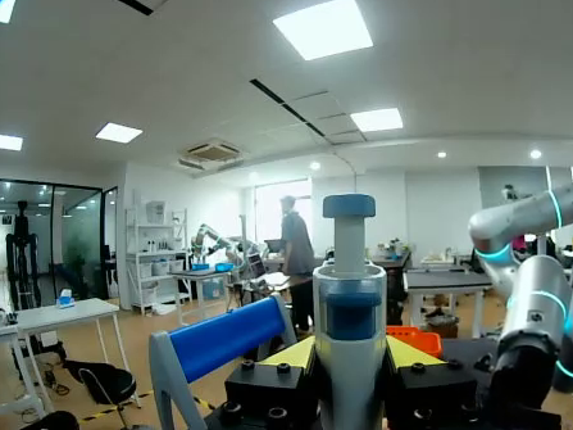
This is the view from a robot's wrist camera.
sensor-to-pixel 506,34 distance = 1.2 m
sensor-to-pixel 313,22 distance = 1.6 m
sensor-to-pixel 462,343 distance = 0.7 m
